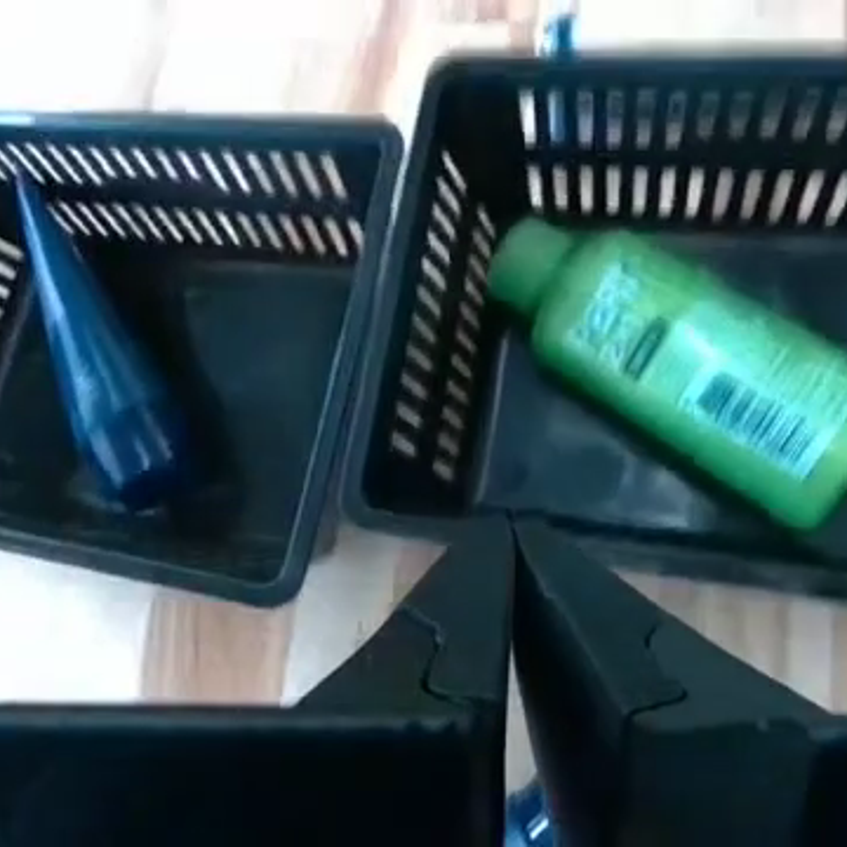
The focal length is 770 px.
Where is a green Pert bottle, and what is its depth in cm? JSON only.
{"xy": [721, 377], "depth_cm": 17.1}
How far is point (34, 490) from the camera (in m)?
0.233
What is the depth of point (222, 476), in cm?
22.1
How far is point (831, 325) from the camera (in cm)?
19.5
